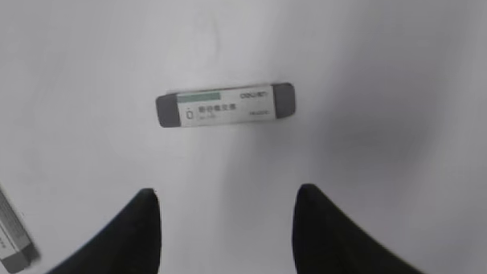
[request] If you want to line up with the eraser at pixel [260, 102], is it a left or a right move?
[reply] right
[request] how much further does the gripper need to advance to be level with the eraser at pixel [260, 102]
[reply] 6.8cm
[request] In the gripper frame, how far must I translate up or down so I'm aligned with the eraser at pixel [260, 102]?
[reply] up: 1.3cm
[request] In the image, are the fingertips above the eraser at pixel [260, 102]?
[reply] no
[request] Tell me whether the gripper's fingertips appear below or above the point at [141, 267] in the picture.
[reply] above
